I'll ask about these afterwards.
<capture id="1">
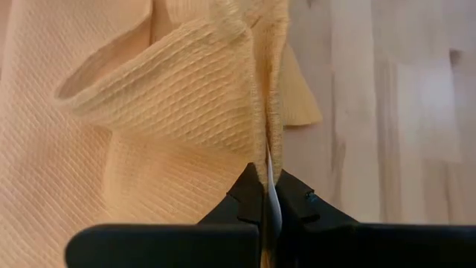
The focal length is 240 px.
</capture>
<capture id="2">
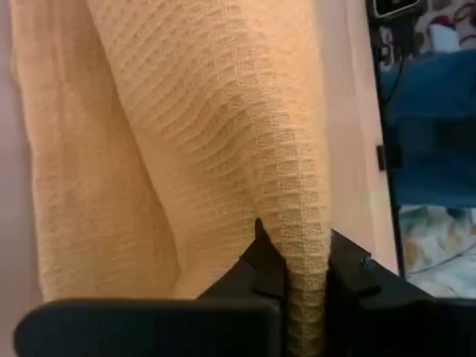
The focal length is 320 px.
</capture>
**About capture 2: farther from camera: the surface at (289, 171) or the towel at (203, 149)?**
towel at (203, 149)

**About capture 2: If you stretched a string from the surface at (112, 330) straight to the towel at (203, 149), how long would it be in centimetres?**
7.1

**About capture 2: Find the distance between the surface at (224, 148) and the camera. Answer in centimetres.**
9.6

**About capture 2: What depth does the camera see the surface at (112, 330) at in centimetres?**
3.7

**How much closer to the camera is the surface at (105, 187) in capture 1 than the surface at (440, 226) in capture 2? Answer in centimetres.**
157.0

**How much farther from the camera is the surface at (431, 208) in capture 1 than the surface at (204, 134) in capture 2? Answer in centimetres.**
12.5

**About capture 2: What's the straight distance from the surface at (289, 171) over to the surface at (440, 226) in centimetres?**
205.7

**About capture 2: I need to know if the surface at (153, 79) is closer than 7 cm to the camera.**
no

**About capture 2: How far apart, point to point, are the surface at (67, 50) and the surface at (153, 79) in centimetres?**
3.7

